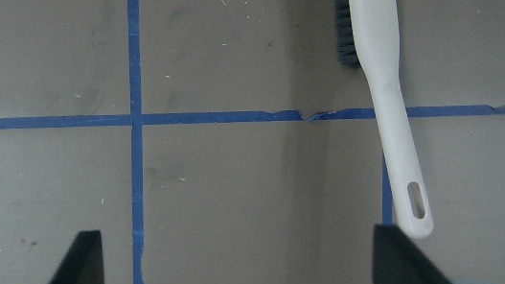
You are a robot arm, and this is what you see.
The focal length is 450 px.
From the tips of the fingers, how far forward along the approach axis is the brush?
About 21.4 cm along the axis.
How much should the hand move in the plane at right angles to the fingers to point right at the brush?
Go 12.1 cm right and 9.2 cm up.
